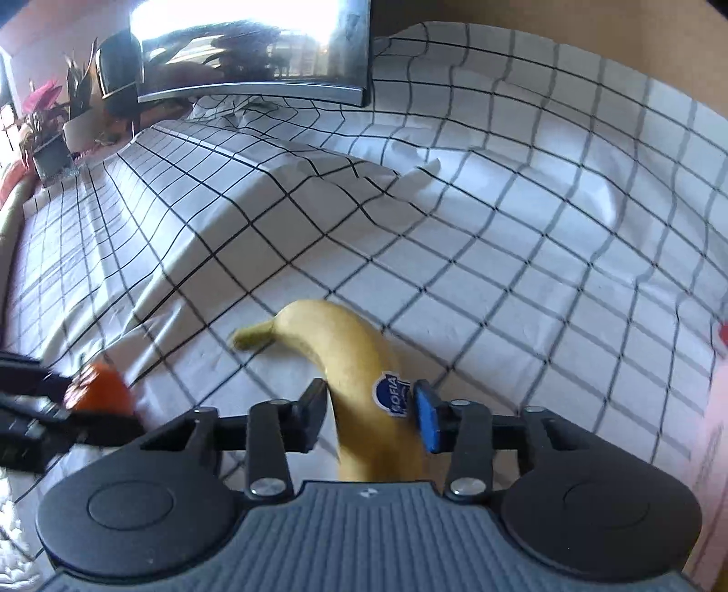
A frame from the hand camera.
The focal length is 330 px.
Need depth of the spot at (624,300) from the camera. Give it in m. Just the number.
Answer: 0.211
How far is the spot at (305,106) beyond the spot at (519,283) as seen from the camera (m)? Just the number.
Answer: 0.170
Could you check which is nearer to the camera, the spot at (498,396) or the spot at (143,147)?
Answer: spot at (498,396)
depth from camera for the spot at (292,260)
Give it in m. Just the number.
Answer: 0.255
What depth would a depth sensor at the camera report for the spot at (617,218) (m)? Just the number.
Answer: 0.210
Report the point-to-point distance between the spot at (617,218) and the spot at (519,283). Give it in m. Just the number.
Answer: 0.104
